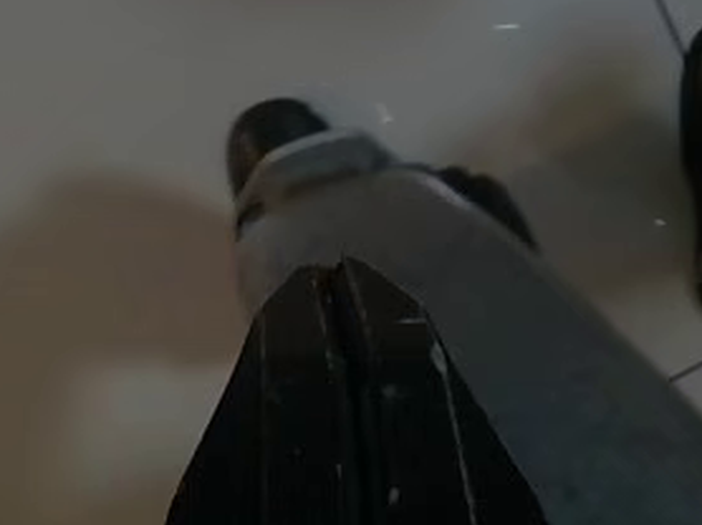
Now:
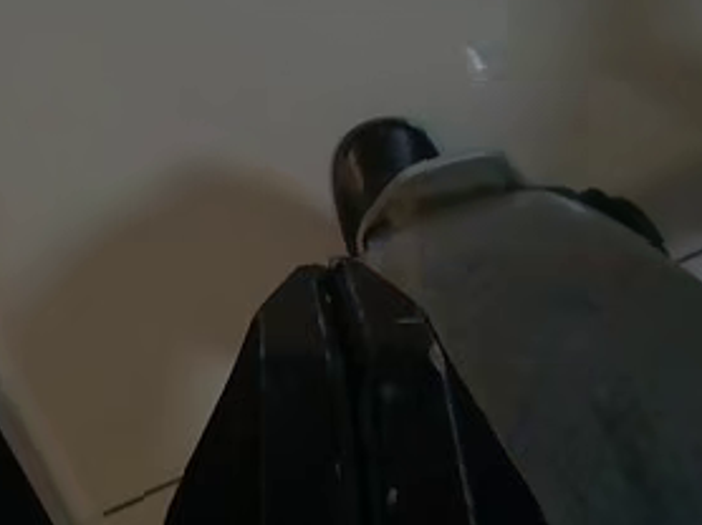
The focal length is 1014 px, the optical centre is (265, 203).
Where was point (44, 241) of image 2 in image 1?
[7, 415]
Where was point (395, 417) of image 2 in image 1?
on the gripper
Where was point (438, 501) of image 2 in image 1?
on the gripper
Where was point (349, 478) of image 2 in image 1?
on the gripper
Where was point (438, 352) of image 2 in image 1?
on the gripper
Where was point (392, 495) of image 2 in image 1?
on the gripper
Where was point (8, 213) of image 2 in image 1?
out of view
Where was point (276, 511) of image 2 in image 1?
on the gripper
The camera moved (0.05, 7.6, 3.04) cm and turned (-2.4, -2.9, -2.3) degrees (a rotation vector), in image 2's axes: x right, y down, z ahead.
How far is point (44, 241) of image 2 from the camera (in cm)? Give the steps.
Same point in image 1: (7, 415)
Lens distortion: small
Corrected for the turn = (7, 415) rotated by (2.4, 2.9, 2.3) degrees = (55, 360)
Shift in y = 360 − 241 = 119 px
Pixels from centre = 360 − 203 = 157 px
Depth = (focal length × move down − pixels from centre × move ahead) ÷ shift = (1014 × 7.6 − 157 × 3.04) ÷ 119 = (7706.4 − 477.28) ÷ 119 = 7229.12 ÷ 119 = 60.7 cm
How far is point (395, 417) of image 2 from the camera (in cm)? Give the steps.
Same point in image 1: it moves with the camera, so can't triangulate
Depth ≈ 8.0 cm
